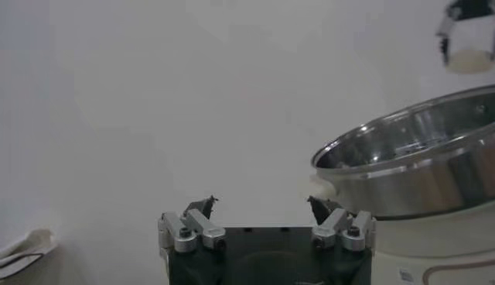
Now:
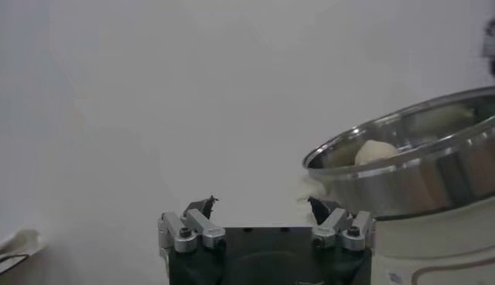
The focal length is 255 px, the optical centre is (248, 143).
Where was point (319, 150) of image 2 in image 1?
[327, 149]
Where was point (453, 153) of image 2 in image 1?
[465, 153]
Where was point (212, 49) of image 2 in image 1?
[218, 49]
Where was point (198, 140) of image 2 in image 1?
[205, 139]
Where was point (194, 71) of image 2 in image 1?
[200, 71]
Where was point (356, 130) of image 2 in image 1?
[364, 127]
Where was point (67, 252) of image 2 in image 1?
[79, 251]
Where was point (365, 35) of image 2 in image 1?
[372, 31]
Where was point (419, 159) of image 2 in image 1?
[430, 160]
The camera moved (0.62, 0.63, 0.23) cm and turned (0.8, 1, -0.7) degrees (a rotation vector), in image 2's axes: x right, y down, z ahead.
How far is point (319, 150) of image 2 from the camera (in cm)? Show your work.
In image 1: (327, 149)
Lens distortion: small
Corrected for the turn = (327, 149) rotated by (-0.8, -1, 0.7) degrees = (322, 153)
Shift in x = 322 - 319 = 3 px, too small to triangulate
Depth ~ 48.4 cm
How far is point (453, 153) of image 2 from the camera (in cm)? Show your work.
In image 1: (465, 153)
Lens distortion: small
Corrected for the turn = (465, 153) rotated by (-0.8, -1, 0.7) degrees = (457, 159)
Shift in y = 159 - 153 = 6 px, too small to triangulate
Depth ~ 25.3 cm
